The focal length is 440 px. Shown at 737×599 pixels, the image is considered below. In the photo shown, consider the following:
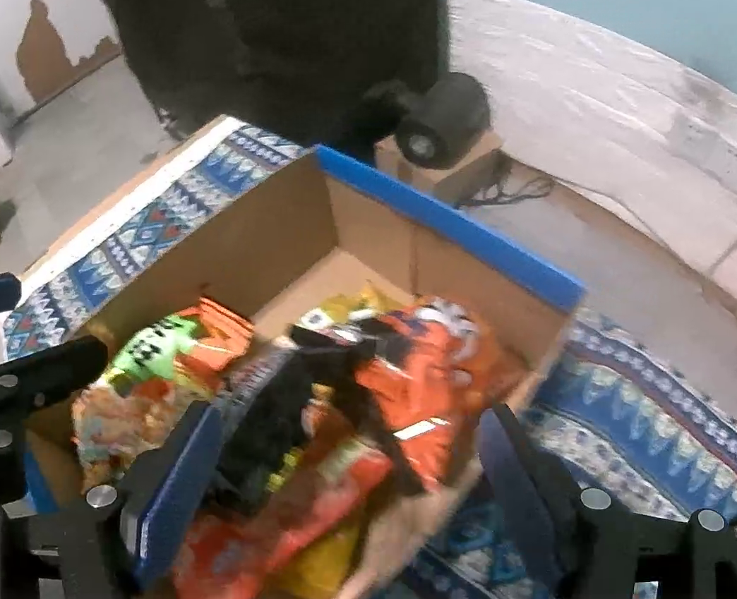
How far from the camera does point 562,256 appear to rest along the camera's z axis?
0.819 m

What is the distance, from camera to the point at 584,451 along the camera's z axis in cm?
25.4

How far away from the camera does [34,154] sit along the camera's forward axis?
4.443ft

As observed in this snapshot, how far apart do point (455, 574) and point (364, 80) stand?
2.548 feet

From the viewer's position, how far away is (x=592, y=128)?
73.1cm

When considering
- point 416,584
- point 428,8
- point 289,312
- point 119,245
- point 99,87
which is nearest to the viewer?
point 416,584

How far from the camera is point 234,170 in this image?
1.568 feet

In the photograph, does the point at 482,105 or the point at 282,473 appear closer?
the point at 282,473

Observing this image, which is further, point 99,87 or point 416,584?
point 99,87

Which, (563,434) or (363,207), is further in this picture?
(363,207)

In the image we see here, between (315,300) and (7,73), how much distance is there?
7.866 feet

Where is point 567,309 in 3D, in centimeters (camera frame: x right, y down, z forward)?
(11.5, 0.6, 23.3)

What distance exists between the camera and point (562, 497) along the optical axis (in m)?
0.074

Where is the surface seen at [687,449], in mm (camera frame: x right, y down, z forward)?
(241, 111, 248)

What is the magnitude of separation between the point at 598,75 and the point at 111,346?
2.748 feet

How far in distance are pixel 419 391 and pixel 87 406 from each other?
0.674 ft

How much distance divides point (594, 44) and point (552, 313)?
2.143ft

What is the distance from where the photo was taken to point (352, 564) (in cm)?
23.9

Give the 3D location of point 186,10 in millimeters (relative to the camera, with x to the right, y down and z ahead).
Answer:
(-262, -426, 496)

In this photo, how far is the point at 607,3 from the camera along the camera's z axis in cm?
52.6

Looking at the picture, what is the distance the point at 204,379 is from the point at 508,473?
0.627ft

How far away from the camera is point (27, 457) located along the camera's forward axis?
0.626 ft

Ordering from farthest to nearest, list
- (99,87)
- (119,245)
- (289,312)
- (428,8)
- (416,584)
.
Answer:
(99,87), (428,8), (119,245), (289,312), (416,584)
